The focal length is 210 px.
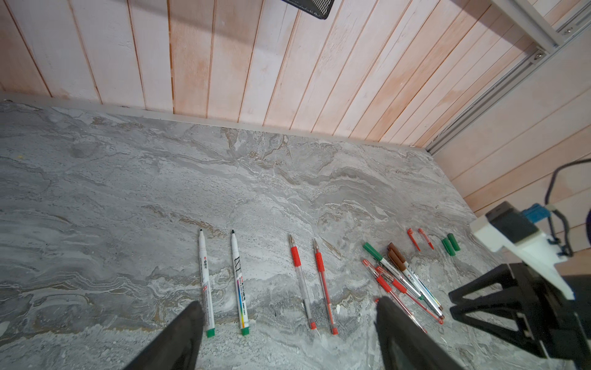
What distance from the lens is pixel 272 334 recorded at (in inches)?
10.92

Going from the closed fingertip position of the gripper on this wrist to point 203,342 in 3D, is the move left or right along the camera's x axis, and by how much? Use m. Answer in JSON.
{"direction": "left", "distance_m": 0.102}

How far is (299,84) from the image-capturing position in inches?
18.91

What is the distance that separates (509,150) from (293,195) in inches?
29.07

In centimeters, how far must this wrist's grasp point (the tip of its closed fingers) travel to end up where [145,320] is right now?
23.7

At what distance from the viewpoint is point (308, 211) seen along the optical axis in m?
0.413

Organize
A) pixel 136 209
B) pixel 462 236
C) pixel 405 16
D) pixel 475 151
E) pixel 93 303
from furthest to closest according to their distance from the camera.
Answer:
1. pixel 475 151
2. pixel 462 236
3. pixel 405 16
4. pixel 136 209
5. pixel 93 303

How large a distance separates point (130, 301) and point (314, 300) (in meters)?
0.242

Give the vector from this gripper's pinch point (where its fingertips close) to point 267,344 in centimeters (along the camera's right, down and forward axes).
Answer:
(-2.8, 13.6, 17.6)

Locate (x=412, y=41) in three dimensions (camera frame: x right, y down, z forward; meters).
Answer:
(0.285, -0.323, 0.478)

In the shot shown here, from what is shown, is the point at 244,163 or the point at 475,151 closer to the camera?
the point at 244,163

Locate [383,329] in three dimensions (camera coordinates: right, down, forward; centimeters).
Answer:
(3.9, 5.4, 8.6)

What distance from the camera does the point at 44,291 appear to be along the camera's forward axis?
22.1 cm

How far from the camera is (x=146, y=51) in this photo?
352mm

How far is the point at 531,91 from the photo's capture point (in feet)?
1.999

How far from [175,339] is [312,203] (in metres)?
0.369

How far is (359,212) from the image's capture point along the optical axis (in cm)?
46.7

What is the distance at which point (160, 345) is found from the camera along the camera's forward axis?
0.068 m

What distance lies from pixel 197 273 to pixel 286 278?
13.1 cm

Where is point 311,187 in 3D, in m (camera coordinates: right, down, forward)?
(0.047, -0.005, 0.451)

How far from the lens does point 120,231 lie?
0.276 meters

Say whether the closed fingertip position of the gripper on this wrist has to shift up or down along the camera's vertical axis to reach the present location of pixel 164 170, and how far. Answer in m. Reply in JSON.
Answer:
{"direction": "up", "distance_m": 0.082}

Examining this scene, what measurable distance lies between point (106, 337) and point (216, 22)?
43.7 cm

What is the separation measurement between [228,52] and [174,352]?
440 millimetres

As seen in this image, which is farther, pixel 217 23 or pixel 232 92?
pixel 232 92

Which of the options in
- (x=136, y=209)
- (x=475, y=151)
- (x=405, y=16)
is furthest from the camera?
(x=475, y=151)

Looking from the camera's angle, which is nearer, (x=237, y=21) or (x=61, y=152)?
(x=61, y=152)
